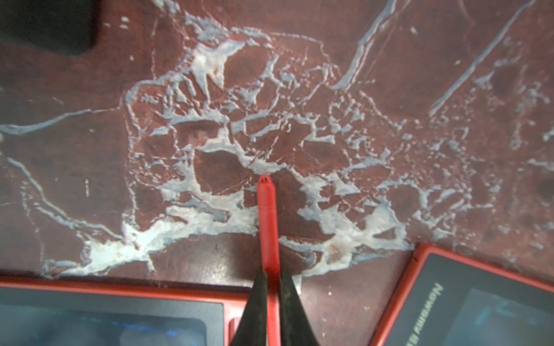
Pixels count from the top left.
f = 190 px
**Please report the up or down distance, in the wrist camera image, between the gripper's pointing line and the red stylus.**
Up 4.1cm.

**How far left/right must the TCP travel to sit in line with the red stylus?**
Left 0.3cm.

**Let me know the depth of the red stylus.**
9.0cm.

